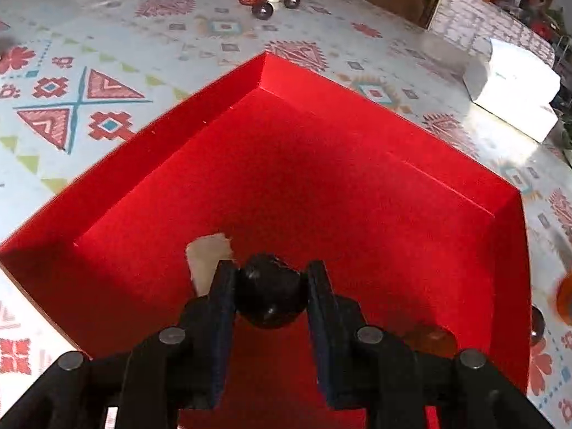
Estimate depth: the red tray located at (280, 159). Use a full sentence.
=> Measured from the camera, the red tray located at (280, 159) is 218 mm away.
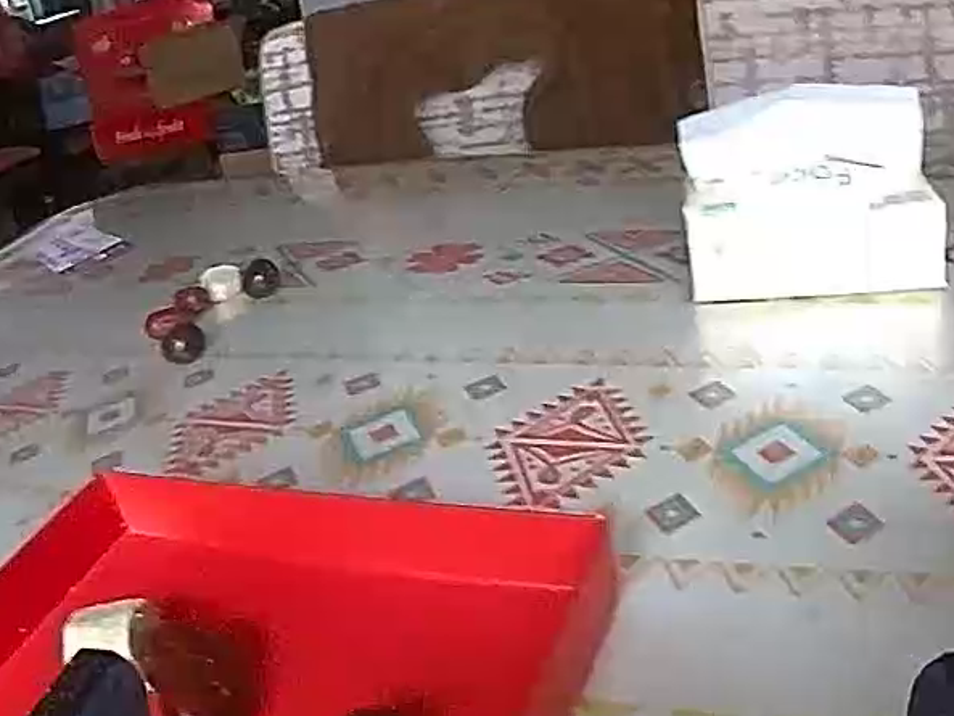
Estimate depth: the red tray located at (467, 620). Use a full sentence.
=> Measured from the camera, the red tray located at (467, 620) is 338 mm away.
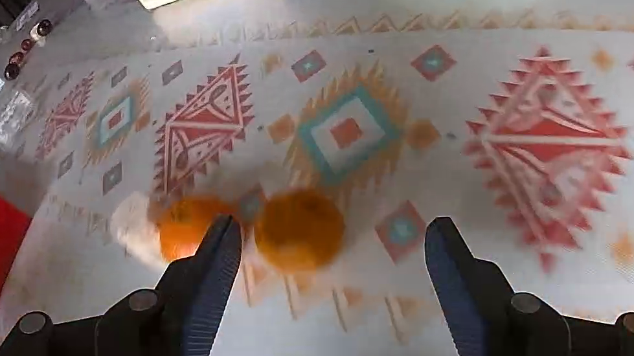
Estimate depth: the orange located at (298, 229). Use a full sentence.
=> Measured from the camera, the orange located at (298, 229) is 133 mm away.
